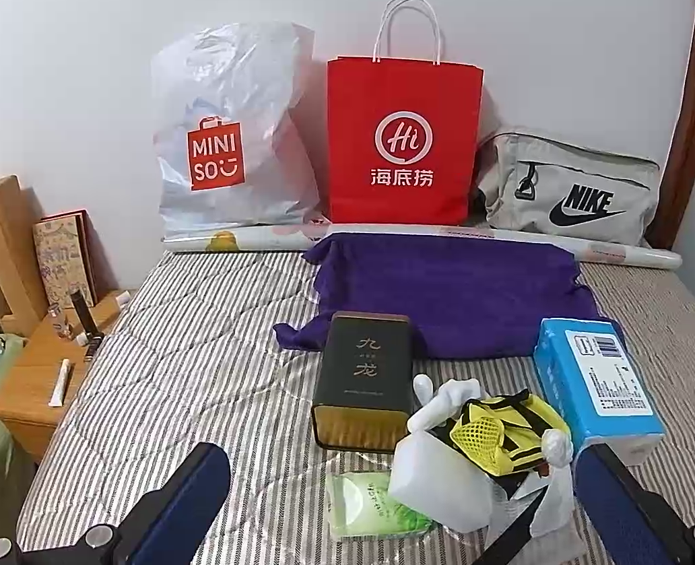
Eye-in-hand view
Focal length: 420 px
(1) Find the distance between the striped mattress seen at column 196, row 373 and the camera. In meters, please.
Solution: 0.423 m.
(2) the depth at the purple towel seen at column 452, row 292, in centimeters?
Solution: 52.9 cm.
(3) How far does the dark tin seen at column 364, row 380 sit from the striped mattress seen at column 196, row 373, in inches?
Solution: 8.0 in.
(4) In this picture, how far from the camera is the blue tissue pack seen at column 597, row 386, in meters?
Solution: 0.313 m.
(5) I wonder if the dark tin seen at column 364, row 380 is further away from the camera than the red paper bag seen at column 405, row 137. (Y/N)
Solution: N.
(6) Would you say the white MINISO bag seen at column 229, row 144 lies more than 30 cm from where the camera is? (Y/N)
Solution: Y.
